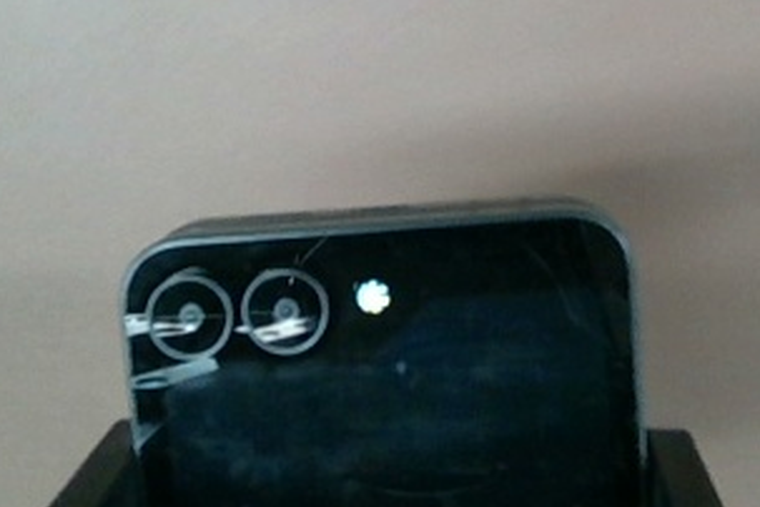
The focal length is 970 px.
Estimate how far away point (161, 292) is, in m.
0.139
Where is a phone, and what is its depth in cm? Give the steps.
Position in the image: (387, 410)
Endpoints: (144, 475), (643, 451)
Apparent span = √((643 - 144)² + (475 - 451)²) = 500 px
Actual span ≈ 7.2 cm
Depth = focal length × actual span / apparent span = 970 × 7.2 / 500 = 14.0 cm
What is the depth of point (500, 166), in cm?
30.2
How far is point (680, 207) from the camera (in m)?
0.306
